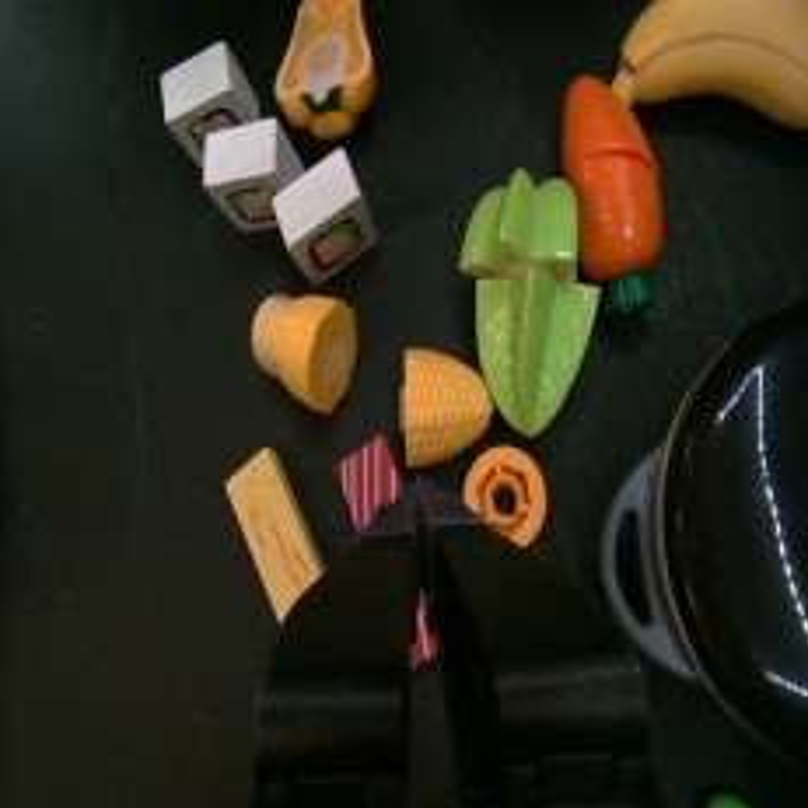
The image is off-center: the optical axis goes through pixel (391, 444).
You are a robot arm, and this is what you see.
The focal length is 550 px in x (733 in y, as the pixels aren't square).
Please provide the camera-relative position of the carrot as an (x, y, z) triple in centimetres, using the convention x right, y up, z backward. (8.7, 8.4, -22.0)
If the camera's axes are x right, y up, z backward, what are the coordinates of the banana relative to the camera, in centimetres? (13.7, 12.0, -22.0)
